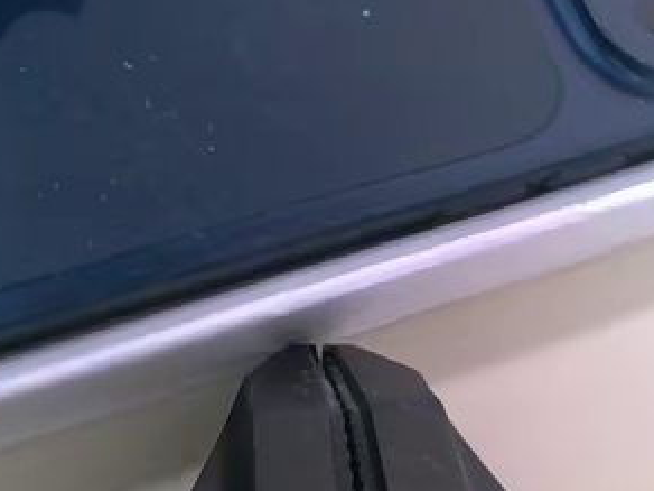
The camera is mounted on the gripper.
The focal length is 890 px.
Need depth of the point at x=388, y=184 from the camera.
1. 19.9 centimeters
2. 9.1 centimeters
2
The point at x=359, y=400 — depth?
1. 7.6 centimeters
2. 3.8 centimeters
1
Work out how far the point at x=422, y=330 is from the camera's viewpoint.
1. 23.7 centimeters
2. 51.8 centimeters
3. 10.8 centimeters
3
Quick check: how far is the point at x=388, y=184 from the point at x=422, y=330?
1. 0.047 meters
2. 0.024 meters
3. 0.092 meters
2
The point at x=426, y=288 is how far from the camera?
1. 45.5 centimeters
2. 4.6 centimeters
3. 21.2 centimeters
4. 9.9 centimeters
4
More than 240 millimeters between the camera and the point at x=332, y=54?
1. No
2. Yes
1
